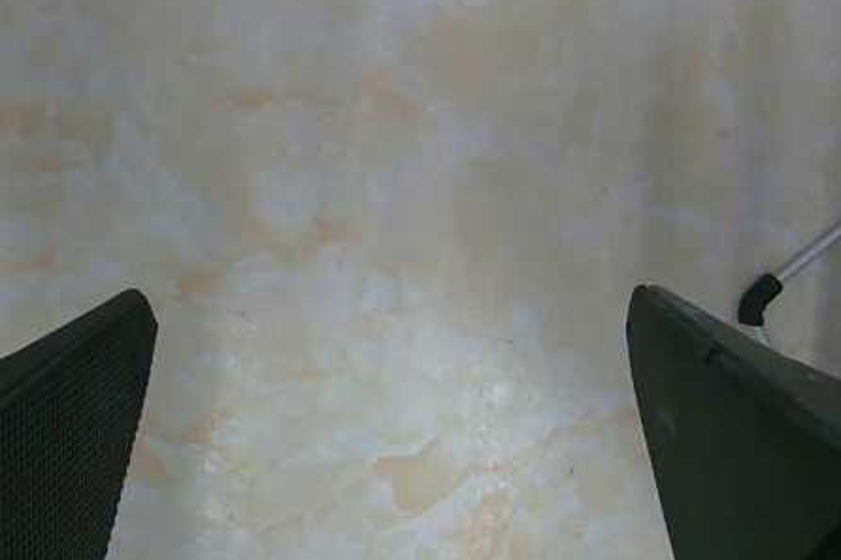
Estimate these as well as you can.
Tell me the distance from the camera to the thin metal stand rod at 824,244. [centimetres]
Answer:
38.3 cm.
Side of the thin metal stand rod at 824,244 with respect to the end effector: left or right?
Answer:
Right.
